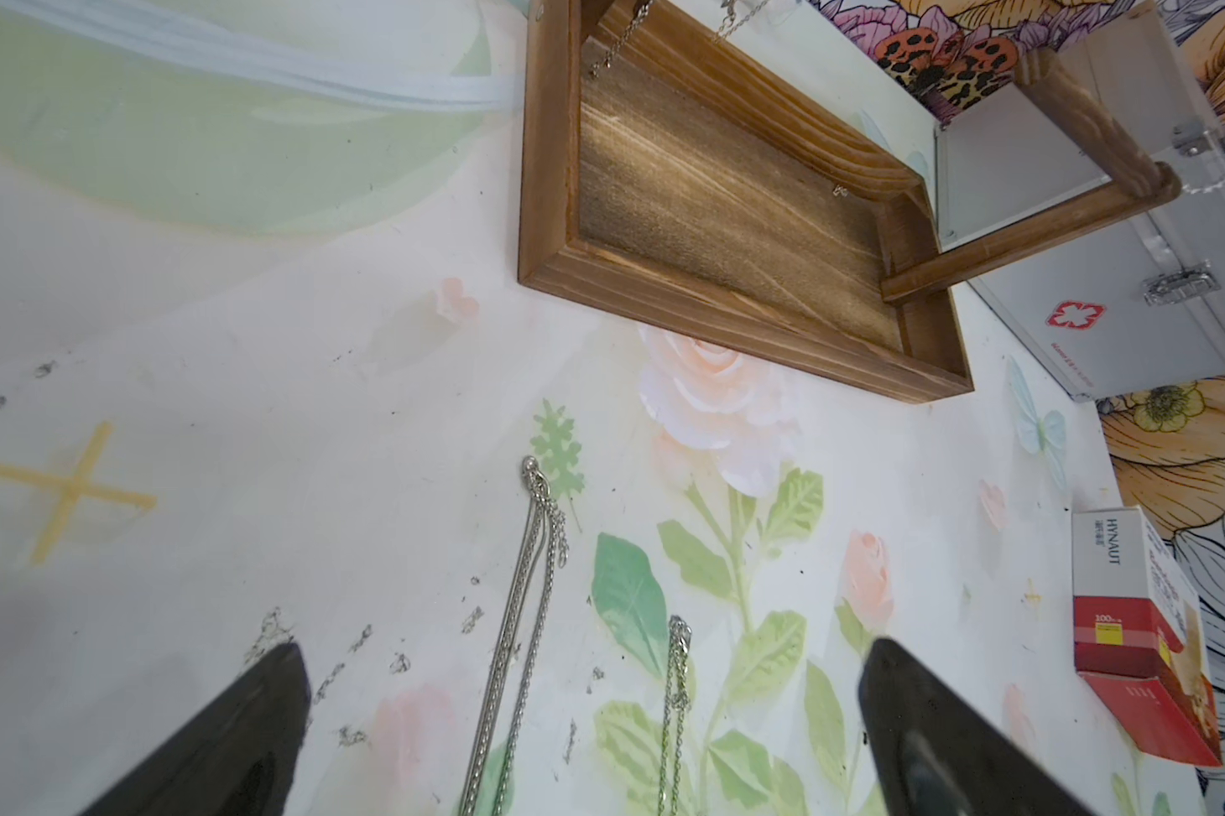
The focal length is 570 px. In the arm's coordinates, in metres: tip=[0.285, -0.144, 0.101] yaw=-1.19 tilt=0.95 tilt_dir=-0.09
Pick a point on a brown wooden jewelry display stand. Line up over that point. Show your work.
Brown wooden jewelry display stand: at (718, 215)
Spot straight below the gripper: (418, 631)
Offset right in the image ~ 0.148 m
Offset up in the image ~ 0.190 m
Image right, in the arm's axes = (cos(yaw), sin(yaw)) = (cos(-1.19), sin(-1.19)) = (0.372, -0.928)
Image up, in the arm's axes = (-sin(yaw), cos(yaw)) = (0.928, 0.372)
Move = offset right * image right + offset up * image up = 0.148 * (0.372, -0.928) + 0.190 * (0.928, 0.372) = (0.231, -0.067) m
Goal = tip + move = (0.285, -0.144) + (0.231, -0.067) = (0.516, -0.211) m
Length of the move = sqrt(0.231**2 + (-0.067)**2) = 0.241 m
Lined up already (within 0.02 m)? 0.241 >= 0.02, so no
